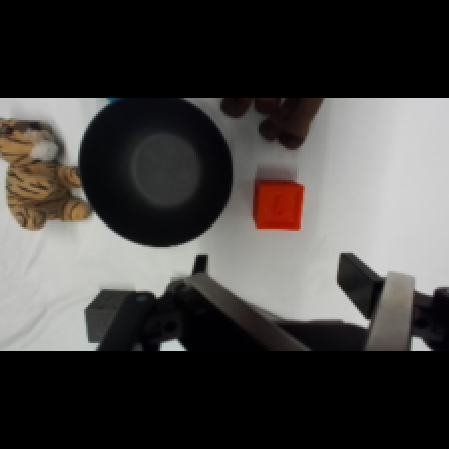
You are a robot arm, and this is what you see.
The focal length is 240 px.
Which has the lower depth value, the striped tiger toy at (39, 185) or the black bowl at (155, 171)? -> striped tiger toy
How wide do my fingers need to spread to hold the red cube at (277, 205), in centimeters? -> 6
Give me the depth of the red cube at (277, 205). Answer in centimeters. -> 30
